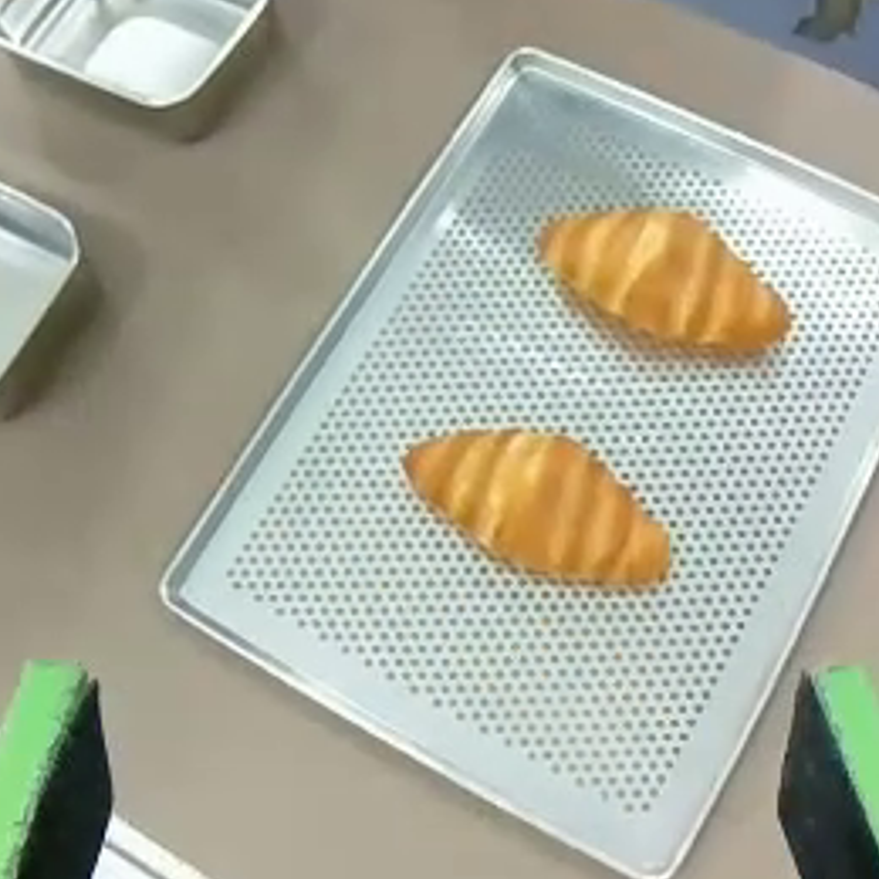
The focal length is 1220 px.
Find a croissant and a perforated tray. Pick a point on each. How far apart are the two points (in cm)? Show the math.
Croissant: at (532, 495), depth: about 60.1 cm
Perforated tray: at (593, 711), depth: about 60.0 cm
Offset in the image plane: about 11.7 cm
Depth offset = 60.1 - 60.0 = 0.1 cm
Distance = sqrt(offset in the image plane^2 + depth offset^2) = sqrt(11.7^2 + 0.1^2) = 11.7 cm
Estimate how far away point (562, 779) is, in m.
0.588
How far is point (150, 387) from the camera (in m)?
0.697
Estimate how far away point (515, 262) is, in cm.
70.8
